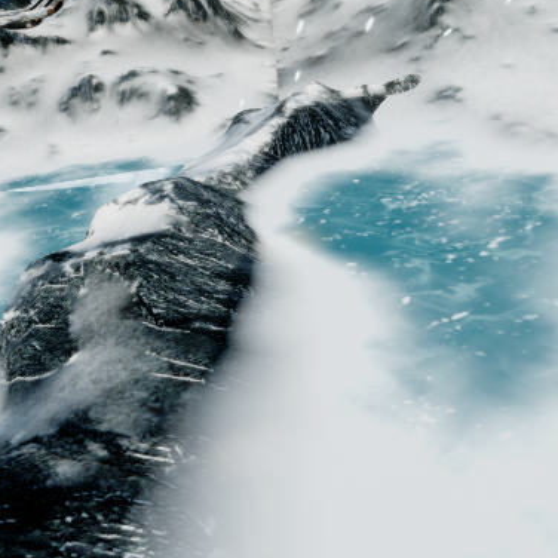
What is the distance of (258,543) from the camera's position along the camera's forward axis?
107 centimetres

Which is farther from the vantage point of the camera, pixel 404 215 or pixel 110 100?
pixel 110 100

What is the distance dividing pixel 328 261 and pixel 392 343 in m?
0.63

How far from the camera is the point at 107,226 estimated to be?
219cm

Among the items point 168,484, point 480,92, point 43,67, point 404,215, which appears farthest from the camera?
point 43,67

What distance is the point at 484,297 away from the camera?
2094 millimetres

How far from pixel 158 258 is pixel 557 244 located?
185 centimetres

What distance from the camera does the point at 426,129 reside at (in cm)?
353

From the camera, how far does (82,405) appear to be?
1.29 metres

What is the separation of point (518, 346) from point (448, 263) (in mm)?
615

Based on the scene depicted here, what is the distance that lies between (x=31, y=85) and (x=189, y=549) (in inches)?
199

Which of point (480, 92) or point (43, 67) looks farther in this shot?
point (43, 67)

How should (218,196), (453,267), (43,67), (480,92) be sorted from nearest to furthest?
(453,267) → (218,196) → (480,92) → (43,67)

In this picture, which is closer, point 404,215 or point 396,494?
point 396,494

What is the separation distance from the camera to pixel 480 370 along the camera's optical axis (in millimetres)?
1732

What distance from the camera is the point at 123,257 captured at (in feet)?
5.85

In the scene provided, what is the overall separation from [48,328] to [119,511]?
2.64ft

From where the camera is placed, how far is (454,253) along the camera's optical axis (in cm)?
244

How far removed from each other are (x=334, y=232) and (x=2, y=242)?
2054 mm

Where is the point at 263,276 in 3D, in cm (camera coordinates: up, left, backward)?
(0, 6, -194)

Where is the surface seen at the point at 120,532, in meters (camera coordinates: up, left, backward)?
(-0.56, 0.35, -0.98)

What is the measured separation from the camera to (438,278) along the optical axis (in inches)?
87.2

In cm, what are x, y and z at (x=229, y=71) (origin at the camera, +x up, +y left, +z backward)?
(205, 51, -508)
